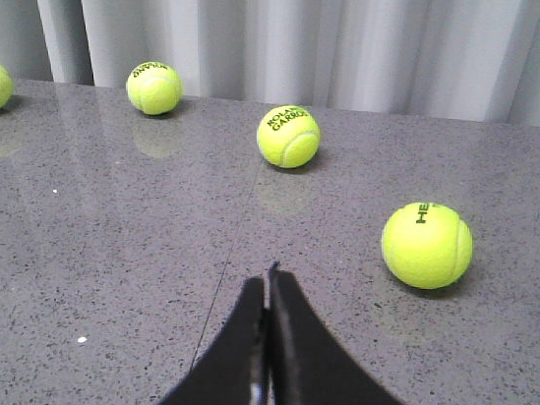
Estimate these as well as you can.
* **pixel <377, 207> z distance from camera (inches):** 18.8
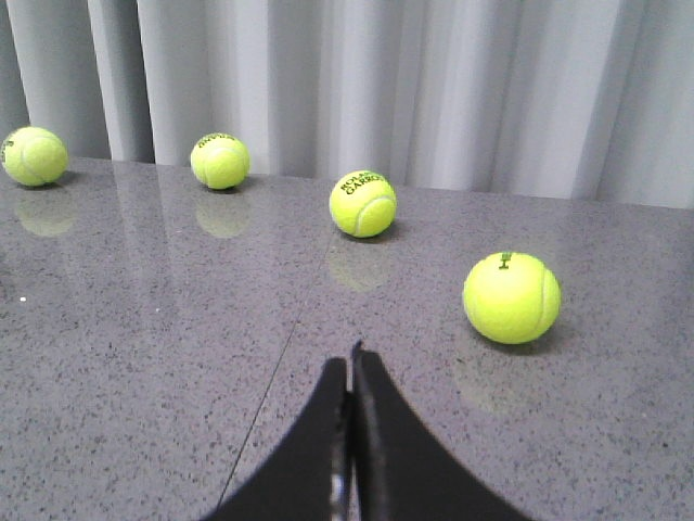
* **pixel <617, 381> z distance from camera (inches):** 14.2
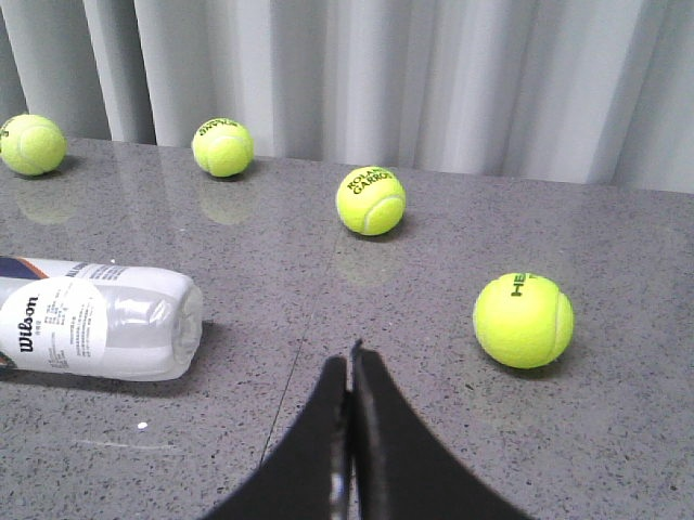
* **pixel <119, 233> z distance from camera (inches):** 20.7
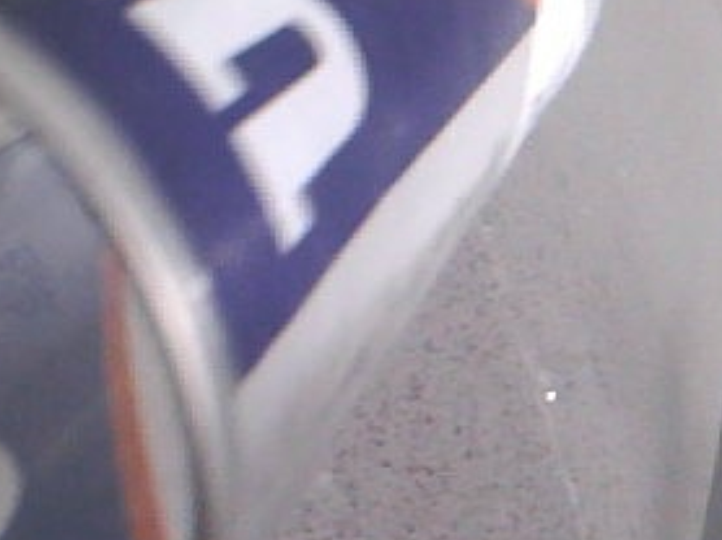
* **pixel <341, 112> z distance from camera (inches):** 4.7
